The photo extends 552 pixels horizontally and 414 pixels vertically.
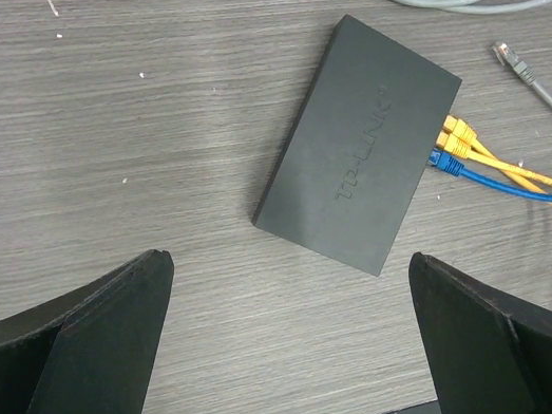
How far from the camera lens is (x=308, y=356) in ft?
1.054

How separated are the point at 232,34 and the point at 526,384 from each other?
0.913 ft

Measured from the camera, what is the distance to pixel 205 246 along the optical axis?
30.2cm

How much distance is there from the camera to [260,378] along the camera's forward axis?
12.47 inches

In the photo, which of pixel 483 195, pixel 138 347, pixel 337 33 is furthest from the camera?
pixel 483 195

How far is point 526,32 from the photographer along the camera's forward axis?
1.069ft

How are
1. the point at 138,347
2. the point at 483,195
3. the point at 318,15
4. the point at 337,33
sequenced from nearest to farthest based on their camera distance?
the point at 138,347 → the point at 337,33 → the point at 318,15 → the point at 483,195

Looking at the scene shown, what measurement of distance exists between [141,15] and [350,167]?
17.4 cm

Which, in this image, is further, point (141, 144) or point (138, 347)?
point (141, 144)

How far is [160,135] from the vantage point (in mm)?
291

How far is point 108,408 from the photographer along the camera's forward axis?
0.100 metres

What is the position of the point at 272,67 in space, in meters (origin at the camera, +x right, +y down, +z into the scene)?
(-0.002, -0.100, 0.298)

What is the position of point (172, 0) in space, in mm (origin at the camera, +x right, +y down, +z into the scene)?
(-70, -140, 284)

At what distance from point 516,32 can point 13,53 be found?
0.371 metres

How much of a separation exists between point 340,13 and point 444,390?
27.1 centimetres

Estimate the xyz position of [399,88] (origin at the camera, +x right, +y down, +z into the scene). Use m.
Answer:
(0.087, -0.084, 0.288)

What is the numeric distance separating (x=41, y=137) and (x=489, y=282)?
0.358 meters

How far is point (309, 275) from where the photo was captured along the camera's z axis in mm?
316

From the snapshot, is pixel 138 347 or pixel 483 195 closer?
pixel 138 347

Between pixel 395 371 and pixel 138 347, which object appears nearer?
pixel 138 347

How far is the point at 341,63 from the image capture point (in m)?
0.280

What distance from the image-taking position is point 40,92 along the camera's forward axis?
0.910 ft

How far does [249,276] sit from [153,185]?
0.094 meters
